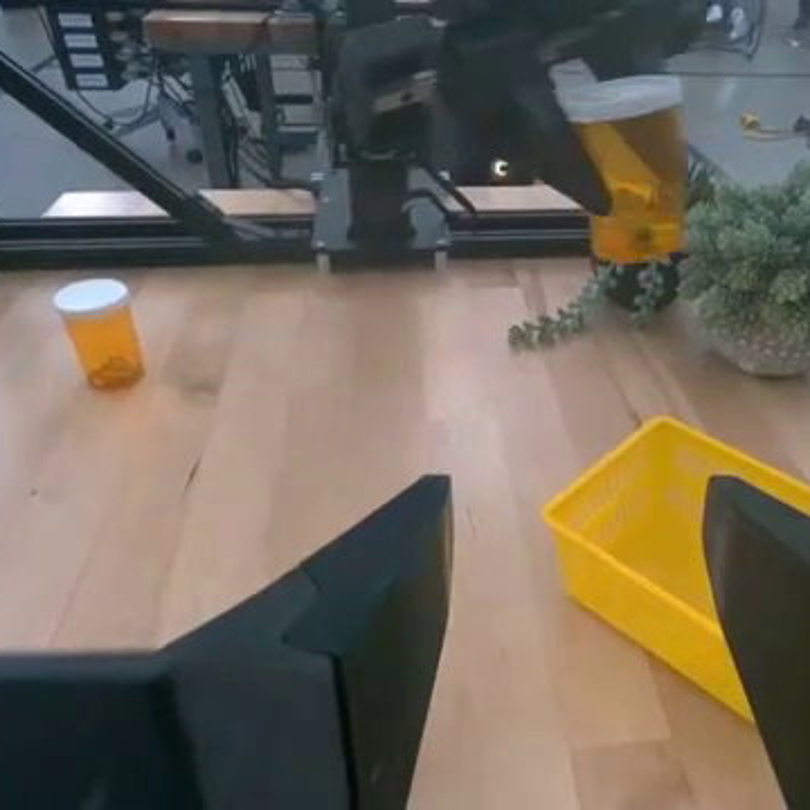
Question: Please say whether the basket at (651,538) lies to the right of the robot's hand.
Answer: Yes.

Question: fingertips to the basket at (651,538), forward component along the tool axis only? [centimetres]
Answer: 26.2

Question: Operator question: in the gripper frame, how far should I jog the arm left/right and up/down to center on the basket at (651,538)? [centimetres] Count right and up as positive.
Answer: [7.0, -15.9]

